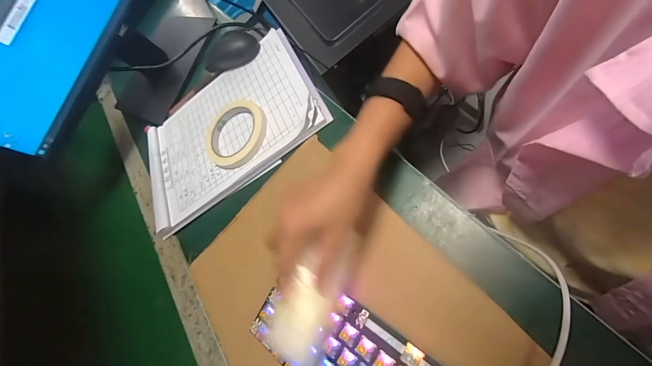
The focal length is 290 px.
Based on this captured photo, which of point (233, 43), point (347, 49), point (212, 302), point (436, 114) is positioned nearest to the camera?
point (436, 114)

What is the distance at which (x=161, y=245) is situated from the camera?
1.432ft

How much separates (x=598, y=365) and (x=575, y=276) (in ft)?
0.470

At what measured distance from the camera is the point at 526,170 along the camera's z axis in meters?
0.251

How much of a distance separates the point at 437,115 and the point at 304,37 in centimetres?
39.8

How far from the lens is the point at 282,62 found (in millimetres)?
432

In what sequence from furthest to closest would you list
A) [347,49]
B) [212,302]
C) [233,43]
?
[347,49]
[233,43]
[212,302]

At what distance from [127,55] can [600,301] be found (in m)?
0.773

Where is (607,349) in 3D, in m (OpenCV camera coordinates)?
(0.196, 0.116, 0.201)

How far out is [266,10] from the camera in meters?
0.729

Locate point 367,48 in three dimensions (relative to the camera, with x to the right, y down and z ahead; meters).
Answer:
(0.078, -0.249, 0.538)

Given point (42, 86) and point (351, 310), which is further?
point (42, 86)

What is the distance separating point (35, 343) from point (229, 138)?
71.1cm

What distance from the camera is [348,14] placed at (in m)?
0.566

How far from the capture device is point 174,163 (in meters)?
0.470

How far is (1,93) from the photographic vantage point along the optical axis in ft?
1.324

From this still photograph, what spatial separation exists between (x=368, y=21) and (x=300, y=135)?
0.318 meters

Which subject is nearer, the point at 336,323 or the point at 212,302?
the point at 336,323

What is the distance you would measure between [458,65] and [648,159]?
0.557 feet

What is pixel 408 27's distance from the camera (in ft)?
0.907

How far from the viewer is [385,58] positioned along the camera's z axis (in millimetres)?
533

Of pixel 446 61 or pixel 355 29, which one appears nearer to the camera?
pixel 446 61

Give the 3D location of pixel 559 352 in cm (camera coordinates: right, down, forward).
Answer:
(16.7, 12.2, 20.8)
